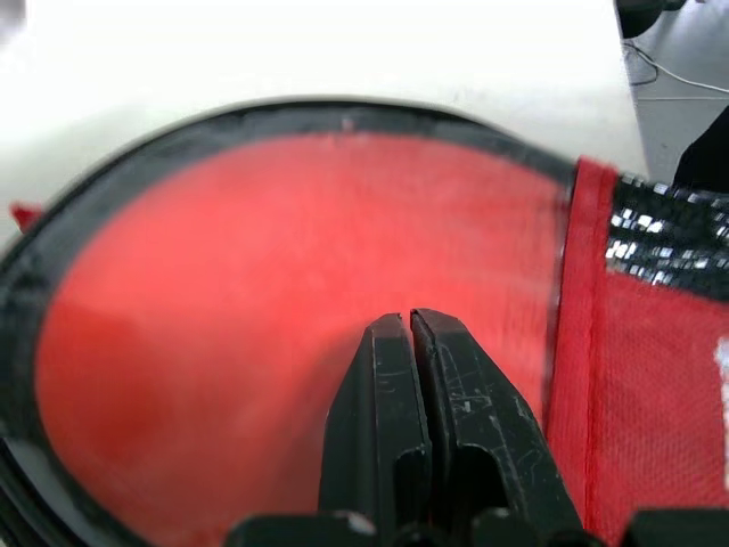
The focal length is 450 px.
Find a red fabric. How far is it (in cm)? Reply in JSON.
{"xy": [636, 432], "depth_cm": 9.6}
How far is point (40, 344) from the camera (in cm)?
11.1
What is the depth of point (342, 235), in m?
0.13
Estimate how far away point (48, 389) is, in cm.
10.4
